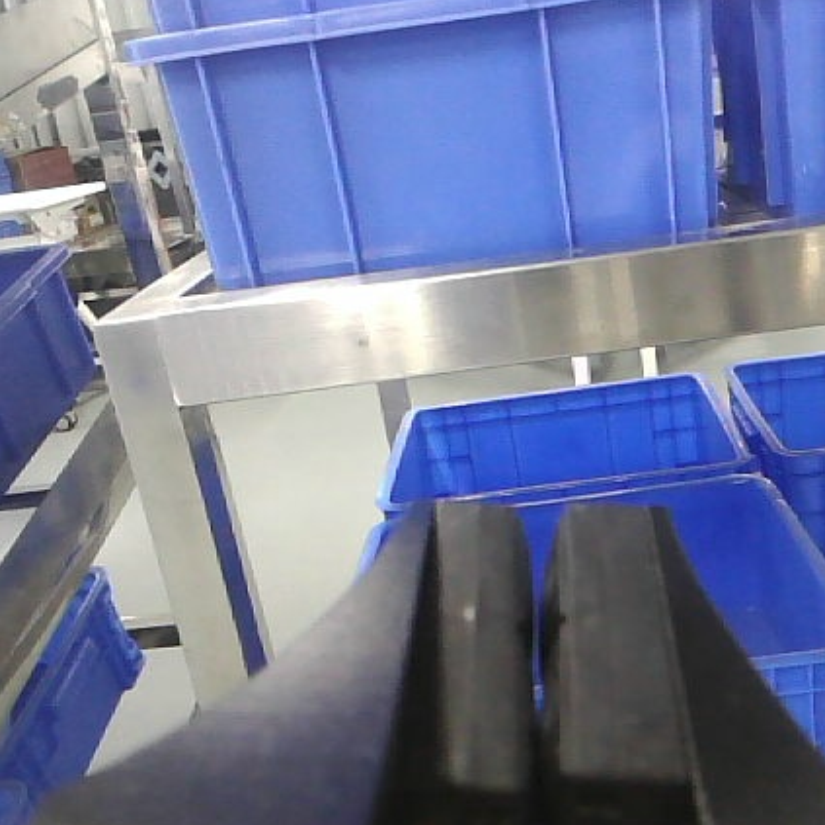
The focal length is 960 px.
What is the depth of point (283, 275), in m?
0.609
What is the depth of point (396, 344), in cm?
56.1
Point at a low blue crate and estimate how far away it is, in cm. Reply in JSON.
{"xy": [638, 432], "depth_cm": 136.9}
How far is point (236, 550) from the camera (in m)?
0.621
